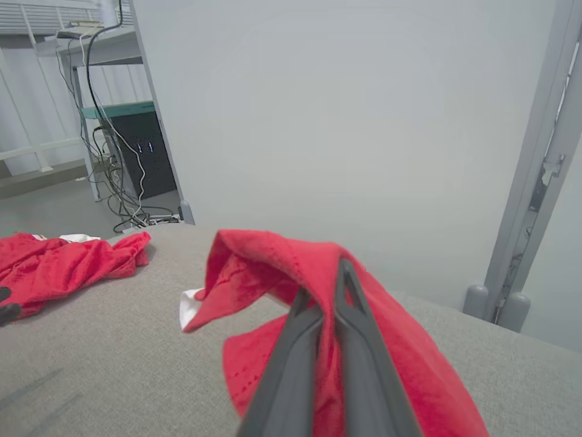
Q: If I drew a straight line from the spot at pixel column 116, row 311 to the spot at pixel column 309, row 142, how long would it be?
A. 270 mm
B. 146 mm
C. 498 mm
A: C
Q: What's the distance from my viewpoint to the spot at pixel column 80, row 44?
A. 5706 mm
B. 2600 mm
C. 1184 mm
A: C
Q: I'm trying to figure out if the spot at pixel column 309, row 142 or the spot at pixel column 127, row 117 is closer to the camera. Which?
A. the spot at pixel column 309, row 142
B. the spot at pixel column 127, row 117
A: A
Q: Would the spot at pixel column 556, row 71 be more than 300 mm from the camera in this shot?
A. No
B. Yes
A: B
